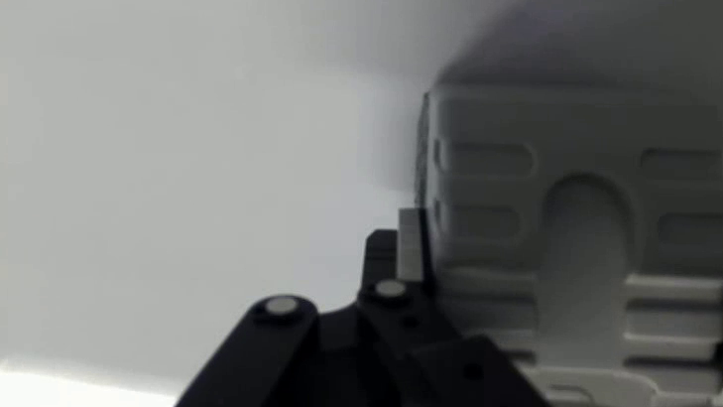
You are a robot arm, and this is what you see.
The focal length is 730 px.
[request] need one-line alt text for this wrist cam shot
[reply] Black gripper beside a pale, grooved plastic-looking object, with a plain white surface to the left.
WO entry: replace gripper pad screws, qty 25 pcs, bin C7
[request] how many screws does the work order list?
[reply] 25 pcs
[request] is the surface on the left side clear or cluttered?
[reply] It's clear, with nothing lying on it.
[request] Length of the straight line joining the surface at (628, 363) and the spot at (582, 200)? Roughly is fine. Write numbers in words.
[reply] thirty-five millimetres
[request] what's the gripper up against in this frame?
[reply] side of a ribbed, pale plastic-looking object
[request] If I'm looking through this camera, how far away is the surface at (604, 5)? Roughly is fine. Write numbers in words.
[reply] one hundred sixty-seven millimetres
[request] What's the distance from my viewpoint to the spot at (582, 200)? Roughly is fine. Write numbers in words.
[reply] one hundred forty-nine millimetres
